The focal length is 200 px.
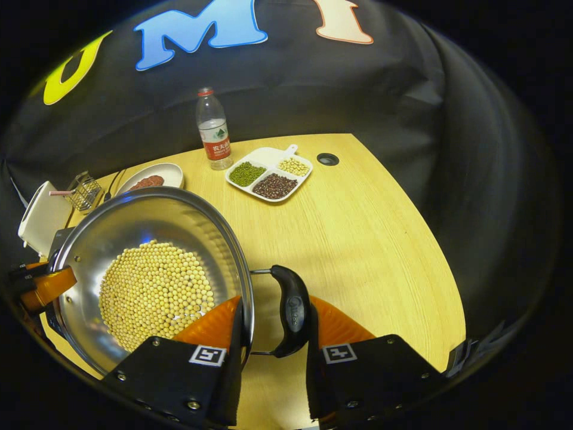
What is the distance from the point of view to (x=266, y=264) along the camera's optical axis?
277 millimetres

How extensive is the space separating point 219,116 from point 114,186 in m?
0.419

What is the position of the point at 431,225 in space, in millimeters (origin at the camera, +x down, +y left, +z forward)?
(48, -670, 692)

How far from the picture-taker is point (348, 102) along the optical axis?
17.74 inches

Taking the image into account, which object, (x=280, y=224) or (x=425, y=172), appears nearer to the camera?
(x=280, y=224)

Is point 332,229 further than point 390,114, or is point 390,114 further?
point 390,114

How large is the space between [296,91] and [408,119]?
1.287ft

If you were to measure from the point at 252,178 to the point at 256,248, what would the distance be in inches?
6.84

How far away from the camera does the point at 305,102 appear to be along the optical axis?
446mm

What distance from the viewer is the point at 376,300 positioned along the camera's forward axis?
23.3cm

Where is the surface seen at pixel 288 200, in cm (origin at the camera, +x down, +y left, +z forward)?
(-3.1, -0.4, 36.1)

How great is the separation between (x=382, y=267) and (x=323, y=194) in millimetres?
192

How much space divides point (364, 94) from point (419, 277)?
54.4cm

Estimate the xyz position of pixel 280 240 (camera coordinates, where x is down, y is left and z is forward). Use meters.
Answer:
(0.046, 0.010, 0.305)

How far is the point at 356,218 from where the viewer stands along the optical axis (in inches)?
13.09

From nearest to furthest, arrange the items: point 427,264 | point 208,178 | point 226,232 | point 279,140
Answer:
point 226,232 → point 427,264 → point 208,178 → point 279,140

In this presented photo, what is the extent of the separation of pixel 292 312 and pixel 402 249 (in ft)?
0.877

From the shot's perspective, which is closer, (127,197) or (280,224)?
(127,197)

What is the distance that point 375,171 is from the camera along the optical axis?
0.422 metres

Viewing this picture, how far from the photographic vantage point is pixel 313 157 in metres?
0.453

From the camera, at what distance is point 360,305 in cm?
23.1

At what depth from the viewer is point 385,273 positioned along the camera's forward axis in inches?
10.31

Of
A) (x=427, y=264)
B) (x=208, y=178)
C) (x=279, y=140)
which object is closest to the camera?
(x=427, y=264)
